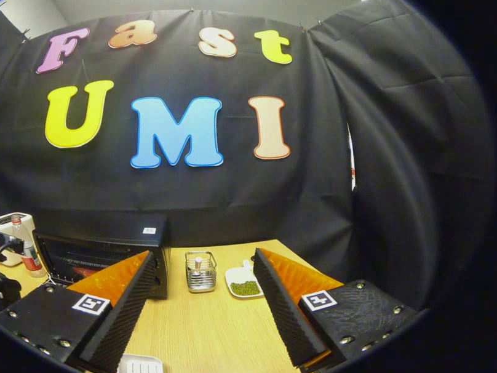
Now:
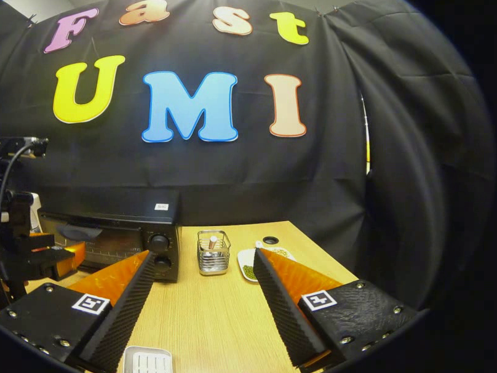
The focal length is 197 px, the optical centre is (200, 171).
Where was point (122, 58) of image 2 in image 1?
[111, 83]
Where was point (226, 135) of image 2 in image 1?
[212, 159]
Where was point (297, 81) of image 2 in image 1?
[280, 102]
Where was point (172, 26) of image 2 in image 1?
[159, 49]
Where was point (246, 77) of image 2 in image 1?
[230, 101]
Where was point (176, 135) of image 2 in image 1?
[164, 161]
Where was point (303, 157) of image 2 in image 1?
[288, 177]
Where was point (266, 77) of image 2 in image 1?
[250, 100]
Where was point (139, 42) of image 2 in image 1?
[128, 66]
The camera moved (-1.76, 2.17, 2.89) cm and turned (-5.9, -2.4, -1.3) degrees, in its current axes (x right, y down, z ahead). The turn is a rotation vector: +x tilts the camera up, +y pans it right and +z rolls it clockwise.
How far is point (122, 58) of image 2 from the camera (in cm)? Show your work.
Match in image 1: (111, 83)
Lens distortion: too large to triangulate
Depth ~ 60.4 cm
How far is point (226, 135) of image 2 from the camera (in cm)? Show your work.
Match in image 1: (212, 159)
Lens distortion: too large to triangulate
Depth ~ 66.6 cm
